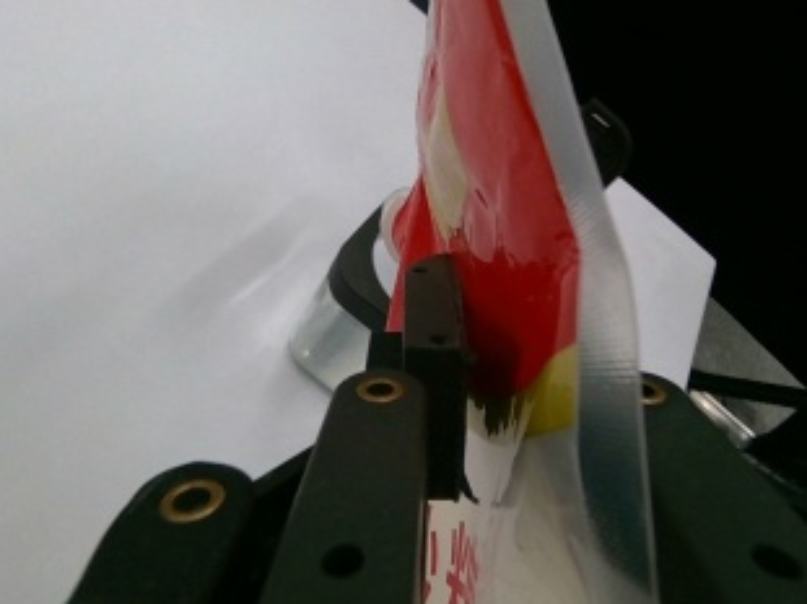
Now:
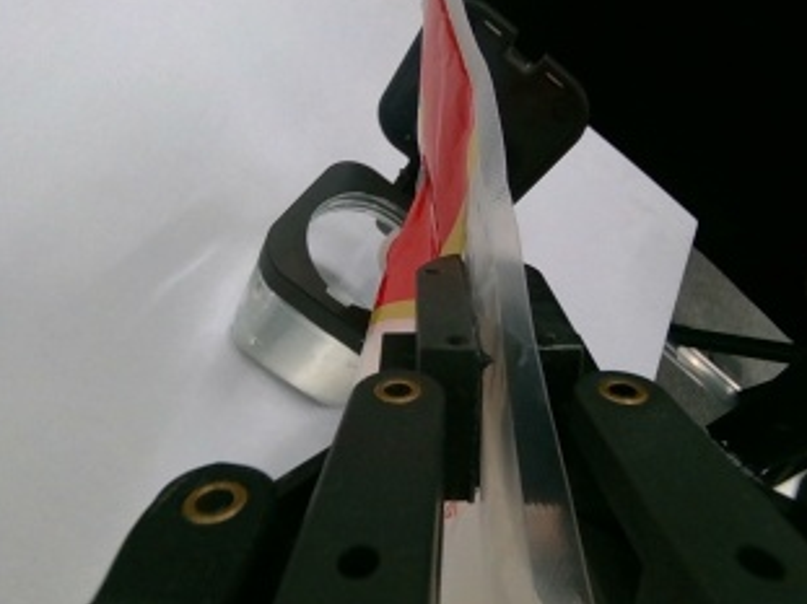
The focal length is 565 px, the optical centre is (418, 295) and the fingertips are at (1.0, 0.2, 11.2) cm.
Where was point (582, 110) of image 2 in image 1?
[625, 148]
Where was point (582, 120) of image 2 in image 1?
[625, 157]
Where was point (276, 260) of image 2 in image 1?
[345, 274]
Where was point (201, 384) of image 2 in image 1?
[259, 396]
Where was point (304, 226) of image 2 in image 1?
[370, 245]
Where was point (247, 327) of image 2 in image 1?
[303, 342]
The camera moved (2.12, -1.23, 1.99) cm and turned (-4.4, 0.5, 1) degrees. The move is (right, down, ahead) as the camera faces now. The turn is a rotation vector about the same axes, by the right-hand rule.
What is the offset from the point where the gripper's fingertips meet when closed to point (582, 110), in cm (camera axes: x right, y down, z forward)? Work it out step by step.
Match in image 1: (625, 148)
Lens distortion: small
Corrected for the turn = (625, 148) rotated by (4.4, -0.5, -1) degrees = (621, 98)
Parallax in x = 621 - 582 = 39 px
Pixels from centre = 621 - 418 = 203 px
Depth = (focal length * move right - pixels from centre * move ahead) / parallax = (565 * 2.12 - 203 * 1.99) / 39 = (1197.8 - 403.97) / 39 = 793.83 / 39 = 20.4 cm
Right of the camera = (x - centre x) * depth / focal length = (582 - 418) * 20.4 / 565 = 5.9 cm
Down from the camera = (y - centre y) * depth / focal length = (110 - 295) * 20.4 / 565 = -6.7 cm
From the fingertips = (right, down, depth) - fingertips = (5.9, -6.7, 20.4) - (1.0, 0.2, 11.2) = (4.9, -6.9, 9.2) cm
Between the fingers? no
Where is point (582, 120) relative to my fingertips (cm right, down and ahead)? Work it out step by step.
Match in image 1: (625, 157)
Lens distortion: small
Corrected for the turn = (625, 157) rotated by (4.4, -0.5, -1) degrees = (621, 107)
Parallax in x = 621 - 582 = 39 px
Pixels from centre = 621 - 418 = 203 px
Depth = (focal length * move right - pixels from centre * move ahead) / parallax = (565 * 2.12 - 203 * 1.99) / 39 = (1197.8 - 403.97) / 39 = 793.83 / 39 = 20.4 cm
Right of the camera = (x - centre x) * depth / focal length = (582 - 418) * 20.4 / 565 = 5.9 cm
Down from the camera = (y - centre y) * depth / focal length = (120 - 295) * 20.4 / 565 = -6.3 cm
From the fingertips = (right, down, depth) - fingertips = (5.9, -6.3, 20.4) - (1.0, 0.2, 11.2) = (4.9, -6.5, 9.2) cm
Between the fingers? no
